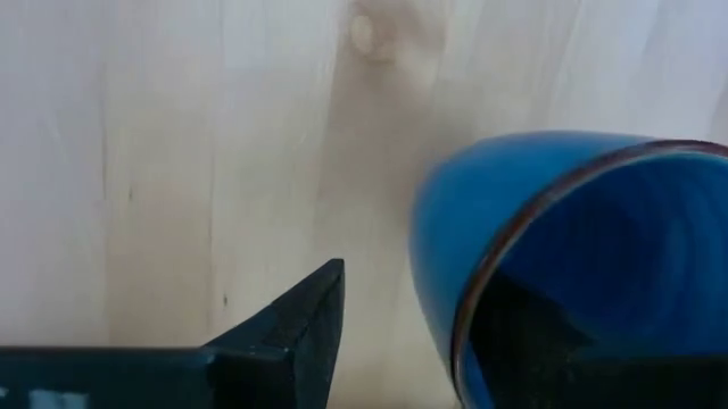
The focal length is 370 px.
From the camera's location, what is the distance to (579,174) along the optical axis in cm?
7.7

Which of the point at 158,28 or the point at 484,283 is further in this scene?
the point at 158,28

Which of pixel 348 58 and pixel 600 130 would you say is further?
pixel 600 130

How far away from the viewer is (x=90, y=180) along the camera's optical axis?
0.519 feet

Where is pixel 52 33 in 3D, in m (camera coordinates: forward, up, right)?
(0.142, 0.068, -0.122)

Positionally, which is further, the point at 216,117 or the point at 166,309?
the point at 166,309

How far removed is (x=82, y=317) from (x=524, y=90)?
235 millimetres

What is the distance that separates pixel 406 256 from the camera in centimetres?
18.4

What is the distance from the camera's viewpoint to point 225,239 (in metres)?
0.172

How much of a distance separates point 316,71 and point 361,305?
0.376 ft

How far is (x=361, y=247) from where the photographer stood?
18.1cm

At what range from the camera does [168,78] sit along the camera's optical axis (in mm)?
151

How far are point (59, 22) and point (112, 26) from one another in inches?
0.74

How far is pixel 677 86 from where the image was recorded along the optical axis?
0.176 meters

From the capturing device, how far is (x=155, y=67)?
0.149 metres

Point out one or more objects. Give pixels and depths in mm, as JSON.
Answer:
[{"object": "mug", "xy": [518, 334], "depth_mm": 73}]

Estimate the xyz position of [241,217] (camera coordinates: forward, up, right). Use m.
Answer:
(0.170, -0.004, -0.058)

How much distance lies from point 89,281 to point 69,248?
1.7 centimetres
